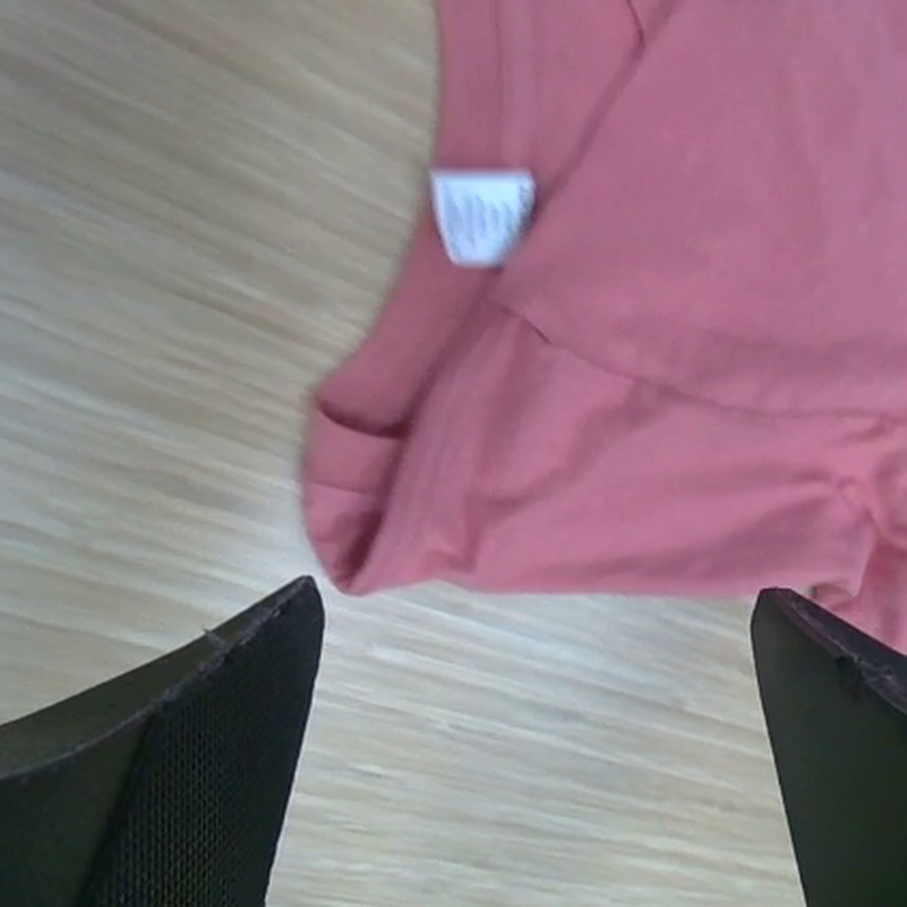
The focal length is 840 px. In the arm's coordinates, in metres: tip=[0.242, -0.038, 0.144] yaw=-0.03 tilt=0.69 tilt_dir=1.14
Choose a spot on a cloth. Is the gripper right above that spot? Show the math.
Cloth: at (863, 315)
Going straight down, the gripper lands at: (419, 455)
Gap right in the picture ≈ 0.166 m
Gap up in the picture ≈ 0.044 m
Picture right, in the arm's axes = (cos(yaw), sin(yaw)) = (cos(-0.03), sin(-0.03)) = (1.000, -0.030)
Picture up, in the arm's axes = (-sin(yaw), cos(yaw)) = (0.030, 1.000)
Move = gap right × picture right + gap up × picture up = 0.166 × (1.000, -0.030) + 0.044 × (0.030, 1.000) = (0.167, 0.039) m
Target = tip + move = (0.242, -0.038) + (0.167, 0.039) = (0.409, 0.001) m
Distance to move = √(0.167² + 0.039²) = 0.171 m
Lined up (within 0.02 m)? 0.171 ≥ 0.02, so no
